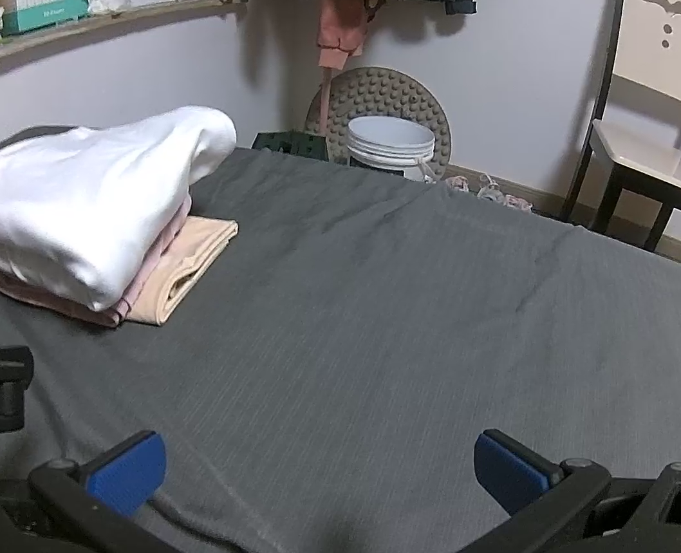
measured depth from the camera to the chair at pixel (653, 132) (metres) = 1.233
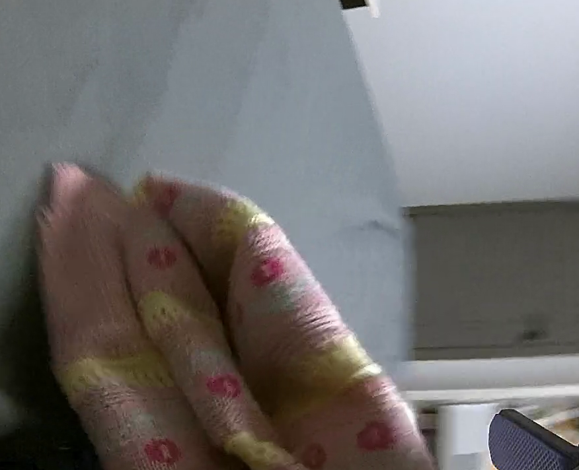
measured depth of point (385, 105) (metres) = 2.106
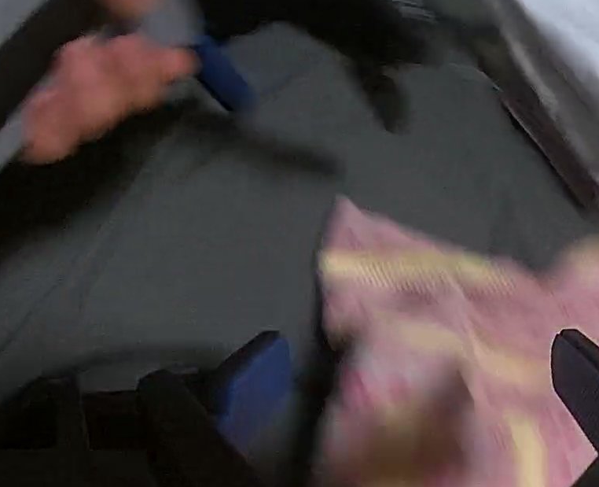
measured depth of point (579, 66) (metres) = 0.348
